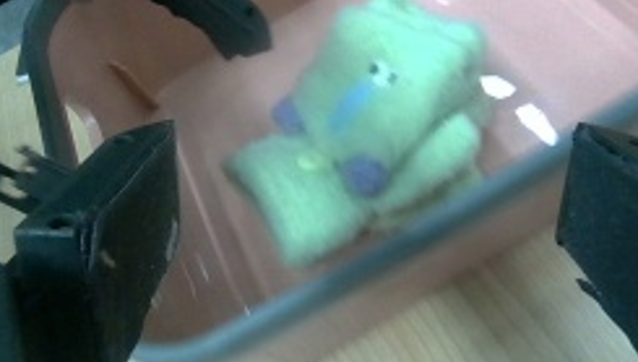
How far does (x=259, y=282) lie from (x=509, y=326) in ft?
0.34

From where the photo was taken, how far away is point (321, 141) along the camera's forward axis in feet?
0.73

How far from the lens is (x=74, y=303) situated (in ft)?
0.22

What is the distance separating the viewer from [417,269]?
0.19m

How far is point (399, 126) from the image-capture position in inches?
8.23

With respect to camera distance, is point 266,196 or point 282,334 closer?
point 282,334

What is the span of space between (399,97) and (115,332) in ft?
0.51

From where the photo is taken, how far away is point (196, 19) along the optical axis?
0.17m

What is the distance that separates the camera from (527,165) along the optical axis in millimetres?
151

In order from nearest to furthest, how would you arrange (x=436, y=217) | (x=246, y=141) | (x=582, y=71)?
(x=436, y=217) → (x=582, y=71) → (x=246, y=141)

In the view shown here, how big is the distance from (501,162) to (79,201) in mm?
205

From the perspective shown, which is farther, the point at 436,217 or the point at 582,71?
the point at 582,71

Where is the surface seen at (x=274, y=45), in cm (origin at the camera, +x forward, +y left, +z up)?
(30.7, 2.5, 7.5)

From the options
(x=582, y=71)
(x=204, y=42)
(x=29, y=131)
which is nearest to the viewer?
(x=582, y=71)

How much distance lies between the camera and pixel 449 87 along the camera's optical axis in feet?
0.68

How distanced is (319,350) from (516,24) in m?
0.18

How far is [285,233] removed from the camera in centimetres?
21.0

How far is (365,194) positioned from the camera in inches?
8.35

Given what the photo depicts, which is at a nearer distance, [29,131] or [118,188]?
[118,188]

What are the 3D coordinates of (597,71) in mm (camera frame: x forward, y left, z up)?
(249, -124, 49)

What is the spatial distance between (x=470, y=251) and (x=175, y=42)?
190mm

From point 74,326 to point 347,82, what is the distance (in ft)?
0.56

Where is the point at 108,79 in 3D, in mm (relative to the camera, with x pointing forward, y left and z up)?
(276, 105, 51)
